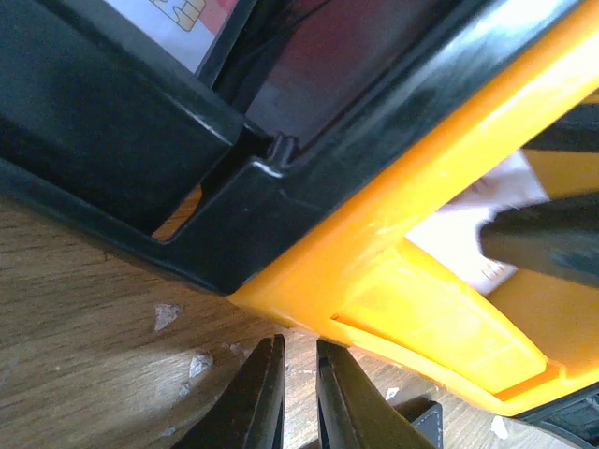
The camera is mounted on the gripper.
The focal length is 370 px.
Checking the spot at pixel column 124, row 336 against the spot at pixel column 21, row 159, the one with less depth is the spot at pixel column 21, row 159.
Checking the orange bin at pixel column 440, row 310 against the spot at pixel column 538, row 385, the one with less depth is the orange bin at pixel column 440, row 310.
Checking the spot at pixel column 480, row 145 against the spot at pixel column 47, row 359, the one with less depth is the spot at pixel column 480, row 145.
The orange bin at pixel column 440, row 310 lies at a distance from the spot at pixel column 538, row 385 of about 2.3 in.
